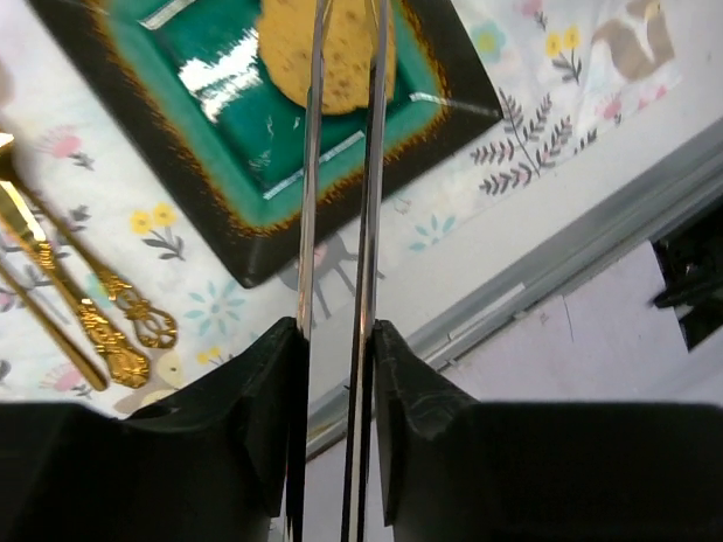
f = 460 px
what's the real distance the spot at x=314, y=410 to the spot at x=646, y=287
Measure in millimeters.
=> Somewhere around 296 mm.
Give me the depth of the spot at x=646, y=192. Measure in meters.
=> 0.378 m, roughly.
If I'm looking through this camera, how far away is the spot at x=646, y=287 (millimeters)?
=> The camera is 391 mm from the spot at x=646, y=287.
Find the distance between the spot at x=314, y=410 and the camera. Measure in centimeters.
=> Close to 34.2 cm.
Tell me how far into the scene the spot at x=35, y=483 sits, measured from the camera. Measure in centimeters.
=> 3.1 cm, roughly.
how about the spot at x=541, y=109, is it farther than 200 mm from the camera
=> yes
